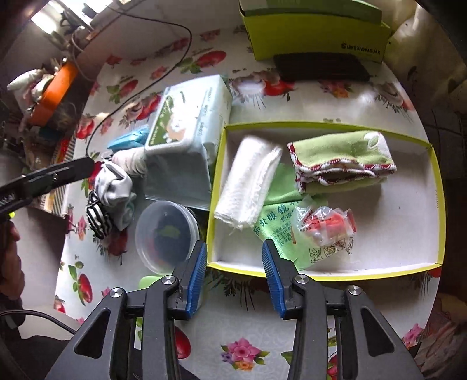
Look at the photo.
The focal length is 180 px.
Not the length, the width: how wide is the white cloth at (256, 160)?

4.2 cm

Checking: how far is the white cloth at (256, 160) from my camera right now?

18.1 cm

